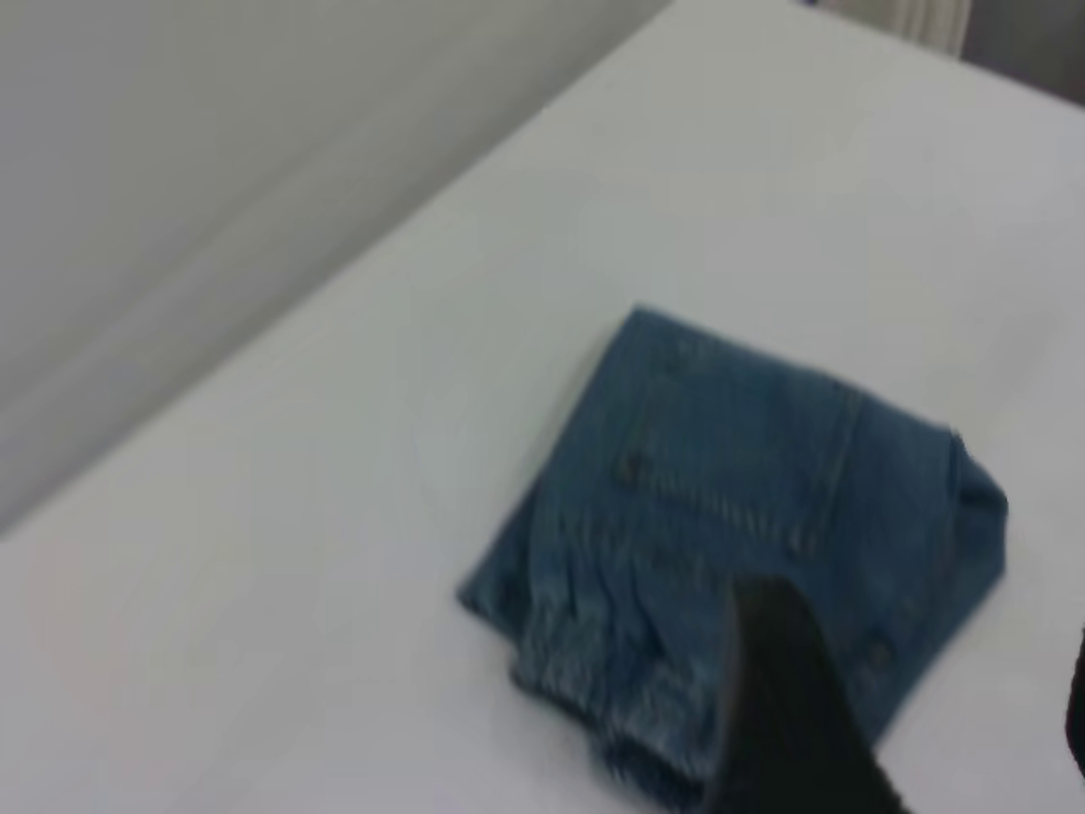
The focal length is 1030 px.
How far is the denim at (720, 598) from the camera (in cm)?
59.9
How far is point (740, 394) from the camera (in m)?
0.63
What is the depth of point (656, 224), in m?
0.78
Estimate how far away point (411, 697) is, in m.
0.59
